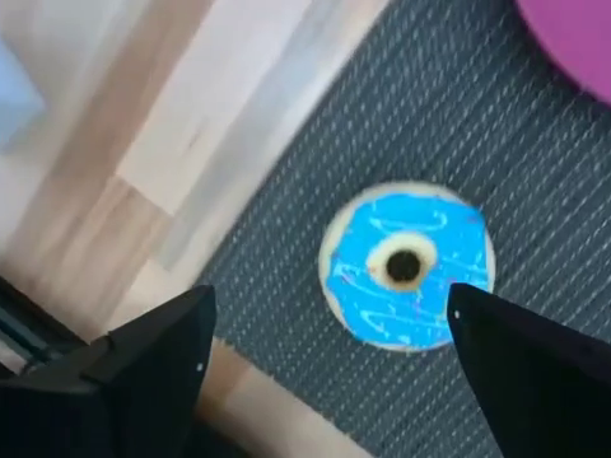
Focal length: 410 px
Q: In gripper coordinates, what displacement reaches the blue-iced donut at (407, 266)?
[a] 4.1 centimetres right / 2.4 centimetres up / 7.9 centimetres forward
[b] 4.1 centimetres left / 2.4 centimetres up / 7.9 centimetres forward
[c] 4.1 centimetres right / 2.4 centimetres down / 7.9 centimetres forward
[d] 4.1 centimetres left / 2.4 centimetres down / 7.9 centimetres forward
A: c
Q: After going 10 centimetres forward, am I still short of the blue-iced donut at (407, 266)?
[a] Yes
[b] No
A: b
